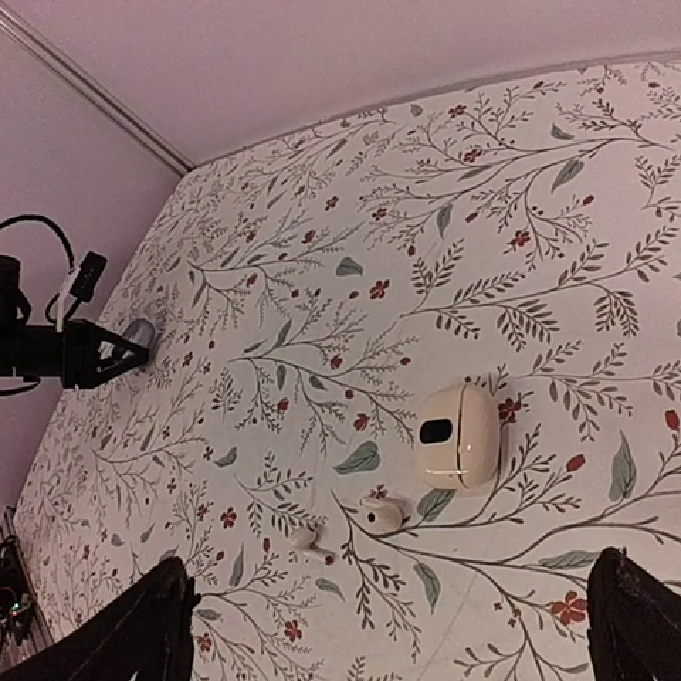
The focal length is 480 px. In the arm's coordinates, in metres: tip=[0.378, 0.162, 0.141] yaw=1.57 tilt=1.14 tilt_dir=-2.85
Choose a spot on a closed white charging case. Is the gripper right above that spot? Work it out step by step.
Closed white charging case: pixel (457, 436)
Where the gripper would land: (552, 598)
Error right in the image ~ -0.030 m
Error up in the image ~ 0.082 m
Image right, in the arm's axes = (cos(yaw), sin(yaw)) = (cos(1.57), sin(1.57)) = (0.001, 1.000)
Image up, in the arm's axes = (-sin(yaw), cos(yaw)) = (-1.000, 0.001)
Move = error right * image right + error up * image up = -0.030 * (0.001, 1.000) + 0.082 * (-1.000, 0.001) = (-0.082, -0.030) m
Target = tip + move = (0.378, 0.162) + (-0.082, -0.030) = (0.296, 0.132) m
Distance to move = sqrt((-0.082)**2 + (-0.030)**2) = 0.087 m
Lined up (within 0.02 m)? 0.087 >= 0.02, so no
